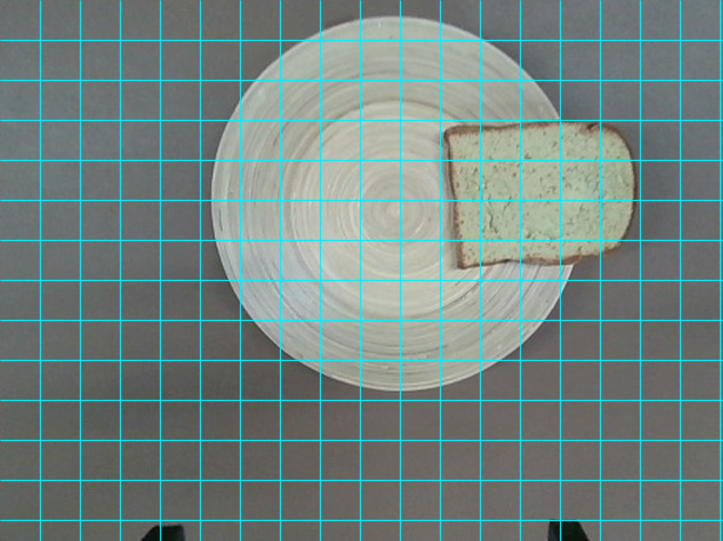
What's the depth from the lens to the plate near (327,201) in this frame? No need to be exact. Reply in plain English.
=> It's about 0.53 metres away.
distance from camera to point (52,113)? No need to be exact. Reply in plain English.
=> Point (52,113) sits about 0.55 metres away.
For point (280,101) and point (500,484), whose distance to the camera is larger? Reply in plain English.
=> Point (500,484) is the more distant one.
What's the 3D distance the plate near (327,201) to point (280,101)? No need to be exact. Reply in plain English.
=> It comes to 0.09 metres.
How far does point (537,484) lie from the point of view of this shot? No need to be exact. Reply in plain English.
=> Somewhere near 0.57 metres.
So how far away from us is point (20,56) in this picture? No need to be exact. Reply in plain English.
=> About 0.54 metres.
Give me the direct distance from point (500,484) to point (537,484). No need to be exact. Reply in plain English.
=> Roughly 0.04 metres.
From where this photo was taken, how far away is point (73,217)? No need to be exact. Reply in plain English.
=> Looks like 0.56 metres.
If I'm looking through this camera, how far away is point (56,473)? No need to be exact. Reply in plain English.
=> Approximately 0.62 metres.
